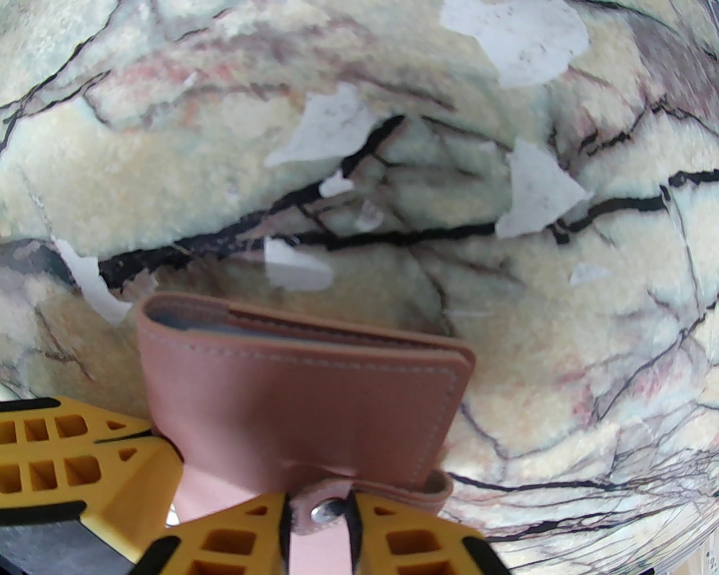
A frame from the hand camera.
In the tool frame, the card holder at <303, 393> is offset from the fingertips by 0.7 centimeters to the left, 3.1 centimeters up and 0.1 centimeters forward.
